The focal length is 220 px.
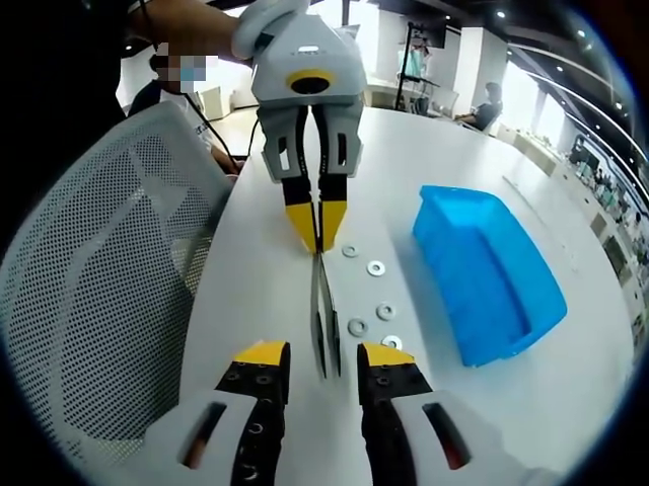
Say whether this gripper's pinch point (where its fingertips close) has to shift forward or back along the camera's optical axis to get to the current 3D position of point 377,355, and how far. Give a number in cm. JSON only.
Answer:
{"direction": "back", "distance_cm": 3.6}

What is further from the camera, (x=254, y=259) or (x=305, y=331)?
(x=254, y=259)

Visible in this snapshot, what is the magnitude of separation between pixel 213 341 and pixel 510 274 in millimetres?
294

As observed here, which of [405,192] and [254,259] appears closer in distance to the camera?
[254,259]

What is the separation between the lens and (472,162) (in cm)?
39.1

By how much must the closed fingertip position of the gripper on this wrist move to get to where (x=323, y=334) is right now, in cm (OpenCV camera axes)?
(-0.6, 0.1, 1.9)

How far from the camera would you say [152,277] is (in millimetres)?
144

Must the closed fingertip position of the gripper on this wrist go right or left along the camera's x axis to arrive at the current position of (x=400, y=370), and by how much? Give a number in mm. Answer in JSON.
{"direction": "right", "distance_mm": 25}

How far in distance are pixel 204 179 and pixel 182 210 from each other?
2.26 inches

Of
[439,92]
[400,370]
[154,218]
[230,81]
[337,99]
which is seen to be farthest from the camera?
[230,81]

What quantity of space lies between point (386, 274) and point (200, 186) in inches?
9.35

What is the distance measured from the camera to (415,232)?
21.2 centimetres

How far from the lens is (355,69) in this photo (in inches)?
3.56

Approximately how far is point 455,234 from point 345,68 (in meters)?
0.139

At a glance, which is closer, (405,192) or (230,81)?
(405,192)

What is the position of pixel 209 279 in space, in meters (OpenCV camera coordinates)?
(-0.104, 0.029, 0.168)

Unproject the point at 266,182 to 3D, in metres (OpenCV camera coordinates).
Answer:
(-0.082, -0.087, 0.272)

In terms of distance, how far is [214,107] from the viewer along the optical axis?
290.3 centimetres

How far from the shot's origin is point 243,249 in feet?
0.634

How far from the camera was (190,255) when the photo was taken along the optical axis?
19.6cm

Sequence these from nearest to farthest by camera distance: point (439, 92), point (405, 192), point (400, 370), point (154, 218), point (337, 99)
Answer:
point (400, 370), point (337, 99), point (154, 218), point (405, 192), point (439, 92)

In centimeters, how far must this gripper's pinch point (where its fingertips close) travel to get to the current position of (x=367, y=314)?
4.2

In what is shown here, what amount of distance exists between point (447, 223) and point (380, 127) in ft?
1.431

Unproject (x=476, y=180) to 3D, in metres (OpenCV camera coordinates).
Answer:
(0.288, -0.129, 0.328)

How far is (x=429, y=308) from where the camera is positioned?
0.523 feet

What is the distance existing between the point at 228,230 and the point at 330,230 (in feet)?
0.365

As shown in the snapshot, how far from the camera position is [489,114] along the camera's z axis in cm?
140.6
